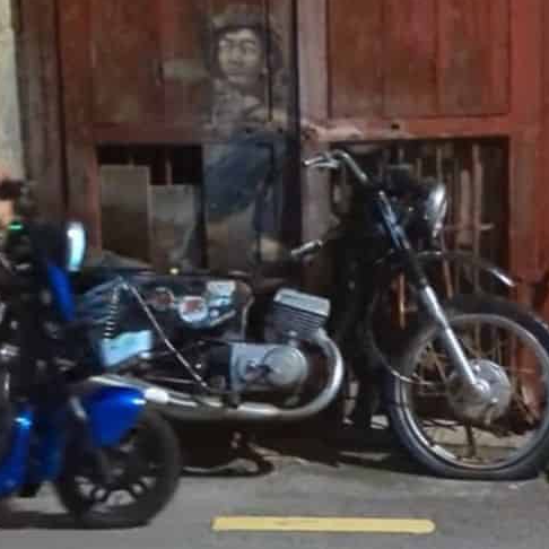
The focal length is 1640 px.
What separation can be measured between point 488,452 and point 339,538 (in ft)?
3.62

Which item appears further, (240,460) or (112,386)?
(240,460)

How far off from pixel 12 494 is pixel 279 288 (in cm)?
143

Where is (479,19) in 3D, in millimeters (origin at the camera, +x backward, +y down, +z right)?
(-6448, -1007, 812)

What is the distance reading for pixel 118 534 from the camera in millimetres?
5712

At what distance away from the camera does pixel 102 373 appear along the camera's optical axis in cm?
570

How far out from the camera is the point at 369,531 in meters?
5.80

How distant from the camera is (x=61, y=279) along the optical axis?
552 centimetres

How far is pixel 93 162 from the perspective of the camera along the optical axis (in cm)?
663

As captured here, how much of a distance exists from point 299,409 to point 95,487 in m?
0.93

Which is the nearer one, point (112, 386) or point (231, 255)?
point (112, 386)

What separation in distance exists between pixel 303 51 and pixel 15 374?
1829mm

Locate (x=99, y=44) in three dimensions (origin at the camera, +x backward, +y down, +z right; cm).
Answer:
(-653, -92, -70)

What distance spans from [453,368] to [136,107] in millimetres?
1637

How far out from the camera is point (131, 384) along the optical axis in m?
5.72

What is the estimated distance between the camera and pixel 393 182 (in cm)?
634

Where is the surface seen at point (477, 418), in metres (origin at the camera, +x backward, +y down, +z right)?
(-6.39, 0.55, 0.78)

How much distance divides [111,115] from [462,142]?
1.42 meters

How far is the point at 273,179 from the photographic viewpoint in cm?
664

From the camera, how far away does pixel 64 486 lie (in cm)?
571
